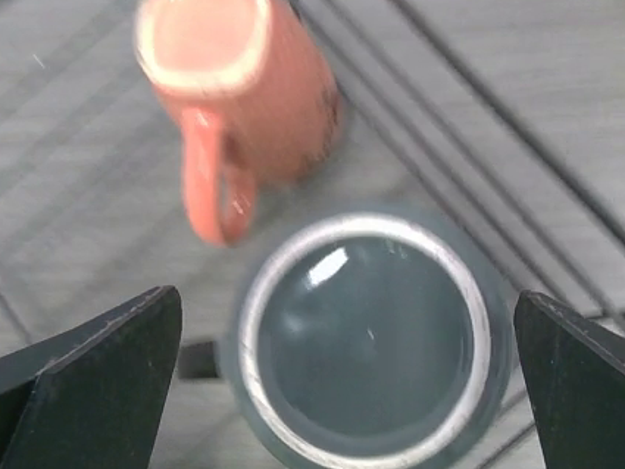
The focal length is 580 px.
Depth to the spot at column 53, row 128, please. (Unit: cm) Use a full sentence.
The spot at column 53, row 128 lies at roughly 32 cm from the camera.
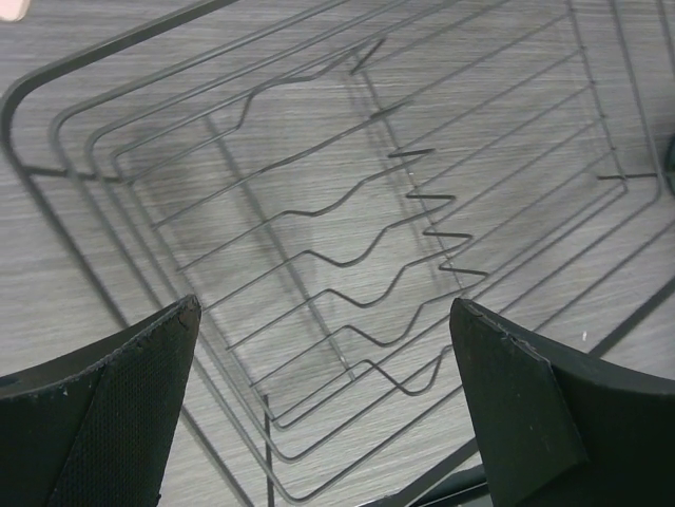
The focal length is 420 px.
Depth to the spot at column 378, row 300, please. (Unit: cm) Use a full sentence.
The spot at column 378, row 300 lies at roughly 32 cm from the camera.
